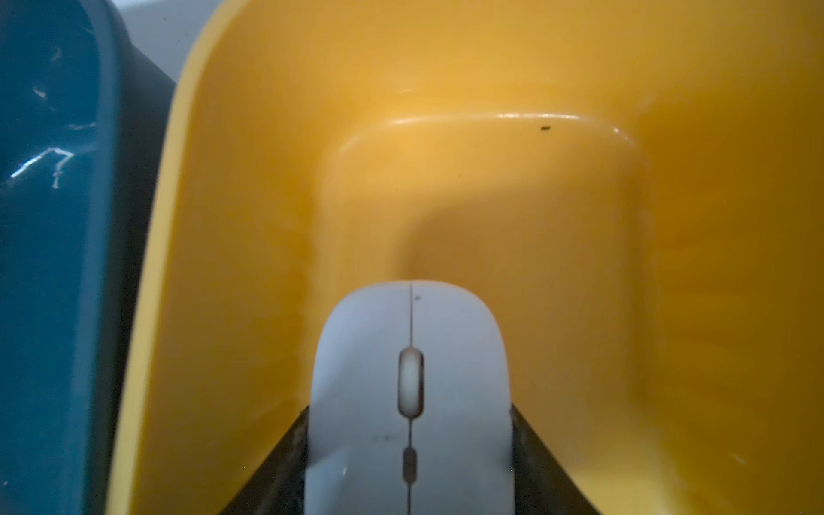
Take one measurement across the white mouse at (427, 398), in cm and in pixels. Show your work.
Actual size ~ 5.3 cm
Opposite edges: (310, 398), (510, 398)
Apparent size = 510 - 310 = 200 px
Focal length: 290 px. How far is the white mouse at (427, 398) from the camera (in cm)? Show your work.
Depth = focal length * actual size / apparent size = 290 * 5.3 / 200 = 7.7 cm
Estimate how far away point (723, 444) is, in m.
0.092
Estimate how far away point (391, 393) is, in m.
0.074
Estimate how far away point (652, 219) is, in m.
0.114
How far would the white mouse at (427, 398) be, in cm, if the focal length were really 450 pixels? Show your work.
Depth = focal length * actual size / apparent size = 450 * 5.3 / 200 = 11.9 cm
